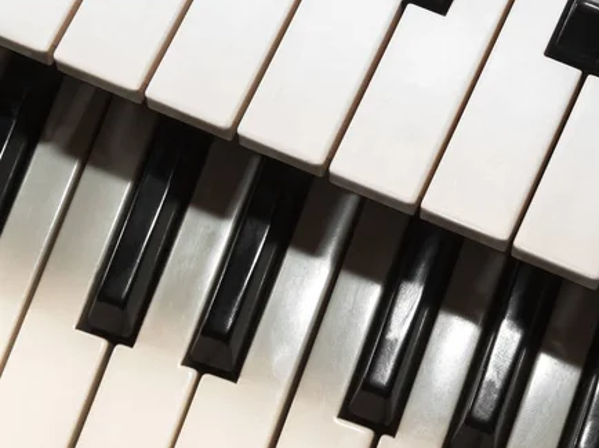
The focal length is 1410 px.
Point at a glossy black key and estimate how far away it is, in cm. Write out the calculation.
Location: (148, 232)
Endpoints: (106, 337), (187, 127)
Apparent size = √((187 - 106)² + (337 - 127)²) = 225 px
Actual size ≈ 5.6 cm
Depth = focal length · actual size / apparent size = 1410 · 5.6 / 225 = 35.1 cm
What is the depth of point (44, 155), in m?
0.36
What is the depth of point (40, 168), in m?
0.36
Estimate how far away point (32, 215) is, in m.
0.35
